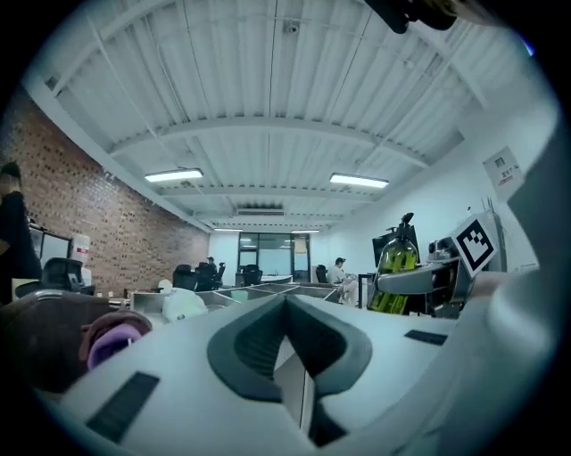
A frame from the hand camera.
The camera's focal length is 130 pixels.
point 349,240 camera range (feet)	17.5
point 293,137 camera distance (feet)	7.0
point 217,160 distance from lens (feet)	8.3
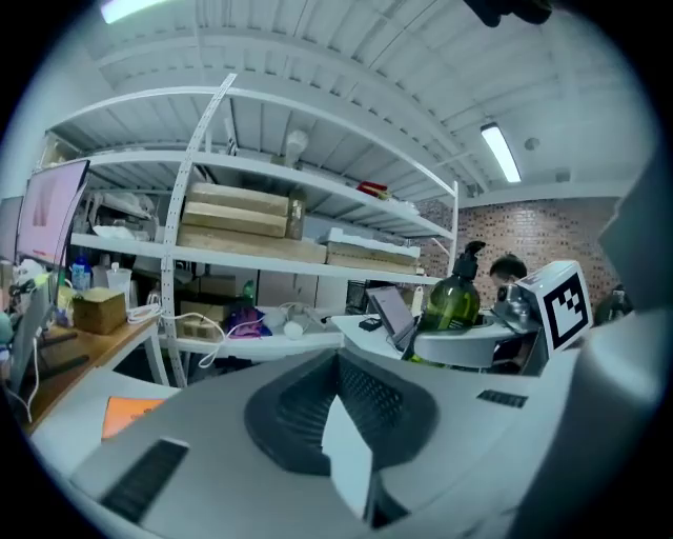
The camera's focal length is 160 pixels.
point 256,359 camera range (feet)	2.5
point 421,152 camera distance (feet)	7.6
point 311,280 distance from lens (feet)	9.8
